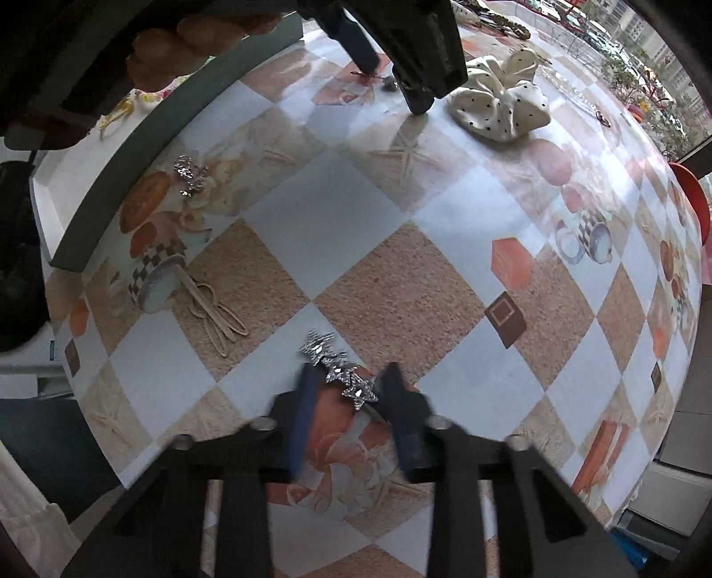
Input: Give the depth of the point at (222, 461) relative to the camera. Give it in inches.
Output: 2.4in
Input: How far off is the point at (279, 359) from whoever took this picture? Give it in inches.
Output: 5.1in
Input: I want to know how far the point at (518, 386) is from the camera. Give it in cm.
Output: 12.6cm
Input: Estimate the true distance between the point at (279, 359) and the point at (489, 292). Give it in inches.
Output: 4.5in
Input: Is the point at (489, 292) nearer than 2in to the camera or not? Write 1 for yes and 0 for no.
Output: 0
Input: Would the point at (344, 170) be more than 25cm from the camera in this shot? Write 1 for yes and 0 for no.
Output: 0
